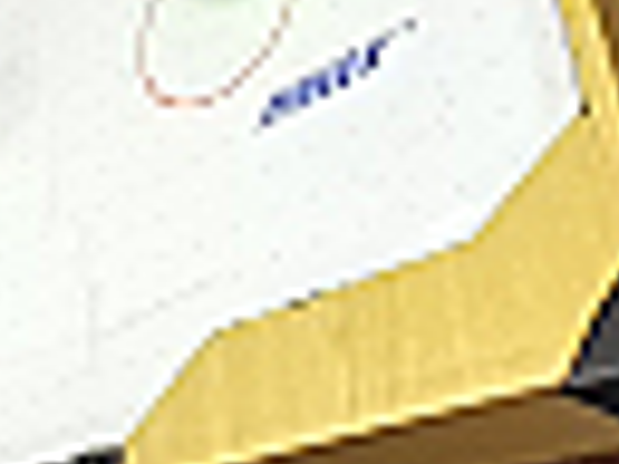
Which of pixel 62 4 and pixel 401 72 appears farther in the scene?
pixel 62 4

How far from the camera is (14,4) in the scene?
0.672 m

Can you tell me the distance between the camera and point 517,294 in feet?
1.055

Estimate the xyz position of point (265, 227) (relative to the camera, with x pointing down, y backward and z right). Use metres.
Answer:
(-0.003, -0.421, -0.020)

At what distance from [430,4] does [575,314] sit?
17.0 centimetres

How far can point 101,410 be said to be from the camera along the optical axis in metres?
0.458

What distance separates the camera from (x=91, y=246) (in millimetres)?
508

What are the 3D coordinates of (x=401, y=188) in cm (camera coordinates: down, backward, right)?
(-1.9, -37.4, 4.0)

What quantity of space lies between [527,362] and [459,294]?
0.135 ft

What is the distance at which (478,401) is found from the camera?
321mm

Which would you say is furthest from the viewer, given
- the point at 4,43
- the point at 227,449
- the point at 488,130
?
the point at 4,43

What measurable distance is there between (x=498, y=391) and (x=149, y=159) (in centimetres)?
26.2

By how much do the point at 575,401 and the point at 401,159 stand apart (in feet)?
0.416

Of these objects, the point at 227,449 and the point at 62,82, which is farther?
the point at 62,82

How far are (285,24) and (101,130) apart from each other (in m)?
0.146

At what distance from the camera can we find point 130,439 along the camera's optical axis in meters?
0.437

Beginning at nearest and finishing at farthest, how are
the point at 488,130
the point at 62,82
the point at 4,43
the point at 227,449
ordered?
the point at 488,130, the point at 227,449, the point at 62,82, the point at 4,43

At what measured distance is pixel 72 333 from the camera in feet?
1.618

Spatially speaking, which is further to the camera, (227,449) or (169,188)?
(169,188)

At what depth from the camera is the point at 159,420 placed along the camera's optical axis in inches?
16.88

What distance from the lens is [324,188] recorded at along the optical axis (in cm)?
40.4

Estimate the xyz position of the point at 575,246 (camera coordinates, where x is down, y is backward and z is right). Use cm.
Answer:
(0.5, -31.0, 9.7)

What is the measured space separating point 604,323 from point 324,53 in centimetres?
20.8
